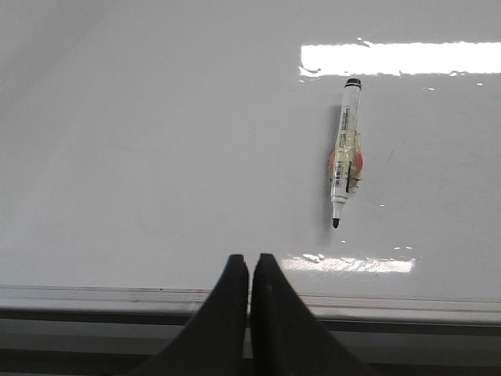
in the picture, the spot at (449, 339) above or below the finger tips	below
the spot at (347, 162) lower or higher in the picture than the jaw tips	higher
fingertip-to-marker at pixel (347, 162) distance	23.9 cm
